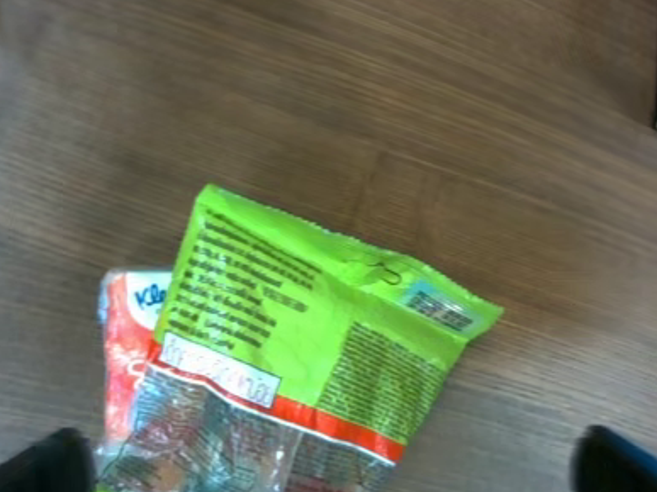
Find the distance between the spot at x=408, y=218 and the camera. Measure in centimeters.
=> 28.8 centimeters
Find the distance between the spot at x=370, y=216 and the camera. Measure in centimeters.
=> 28.3 centimeters
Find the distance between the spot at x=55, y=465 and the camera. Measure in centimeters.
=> 8.3 centimeters
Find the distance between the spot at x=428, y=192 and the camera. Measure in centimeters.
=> 29.2 centimeters
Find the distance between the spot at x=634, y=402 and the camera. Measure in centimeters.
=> 31.3 centimeters
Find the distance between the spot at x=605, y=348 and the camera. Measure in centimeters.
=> 31.1 centimeters
